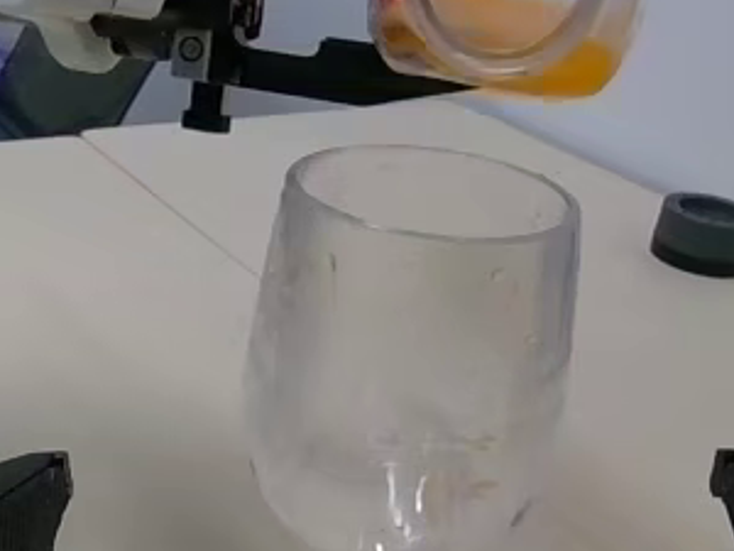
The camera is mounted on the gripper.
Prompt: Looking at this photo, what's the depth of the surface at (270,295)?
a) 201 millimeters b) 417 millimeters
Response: a

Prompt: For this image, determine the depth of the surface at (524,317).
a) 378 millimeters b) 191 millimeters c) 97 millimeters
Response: b

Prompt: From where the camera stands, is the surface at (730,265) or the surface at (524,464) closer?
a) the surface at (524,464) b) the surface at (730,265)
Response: a

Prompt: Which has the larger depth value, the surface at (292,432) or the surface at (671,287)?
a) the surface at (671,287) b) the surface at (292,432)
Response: a

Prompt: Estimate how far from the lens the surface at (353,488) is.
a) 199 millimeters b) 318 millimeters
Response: a

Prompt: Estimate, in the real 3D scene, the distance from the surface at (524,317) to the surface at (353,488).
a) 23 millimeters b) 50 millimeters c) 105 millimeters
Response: b

